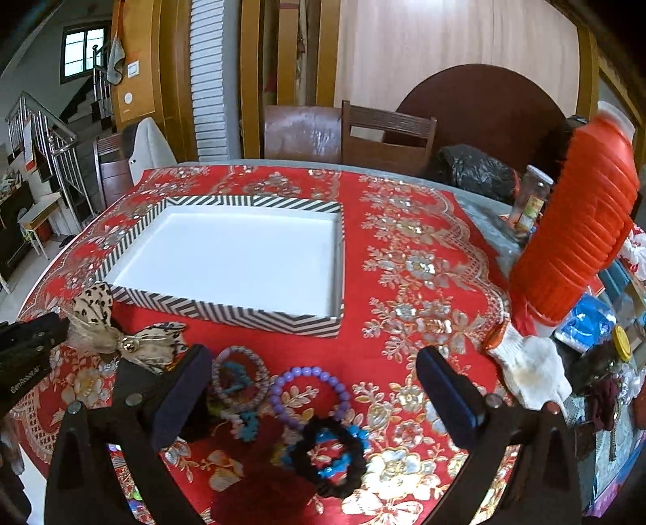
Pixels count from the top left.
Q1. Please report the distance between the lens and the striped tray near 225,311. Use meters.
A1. 0.233 meters

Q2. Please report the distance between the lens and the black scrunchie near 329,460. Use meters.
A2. 0.162 meters

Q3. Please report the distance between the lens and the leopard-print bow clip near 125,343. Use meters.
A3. 0.175 meters

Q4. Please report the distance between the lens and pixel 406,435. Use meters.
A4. 0.175 meters

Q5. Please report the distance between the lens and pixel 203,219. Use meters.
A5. 0.400 meters

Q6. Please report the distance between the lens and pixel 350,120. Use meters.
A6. 0.824 meters

